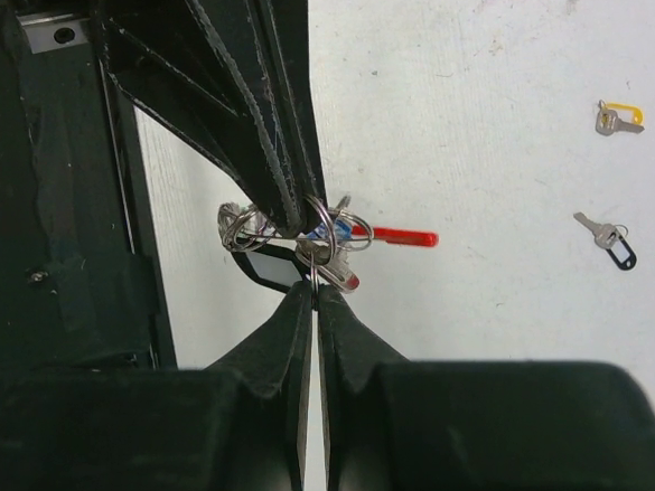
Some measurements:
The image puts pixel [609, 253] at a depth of 0.458 metres.
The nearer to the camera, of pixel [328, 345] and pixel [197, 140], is pixel [328, 345].
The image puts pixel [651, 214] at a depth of 0.464 metres.
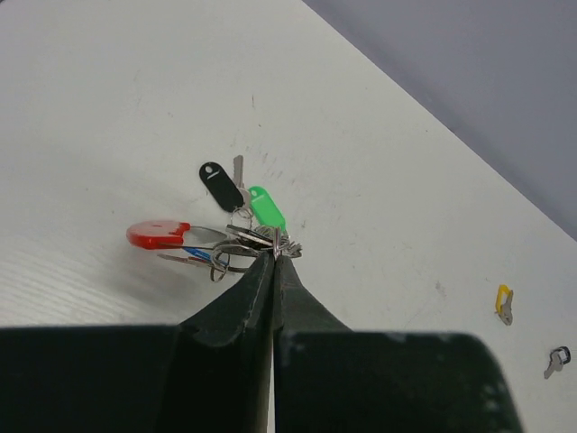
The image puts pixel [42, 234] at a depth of 0.227 metres.
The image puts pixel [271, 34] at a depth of 0.395 metres.
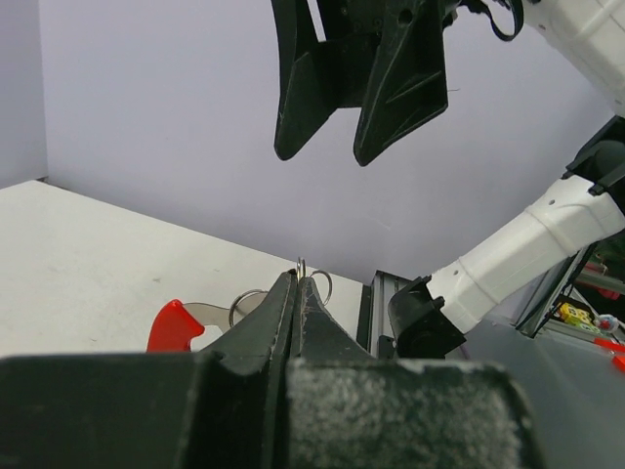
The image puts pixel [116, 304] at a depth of 0.517 metres.
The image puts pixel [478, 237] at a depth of 0.707 metres.
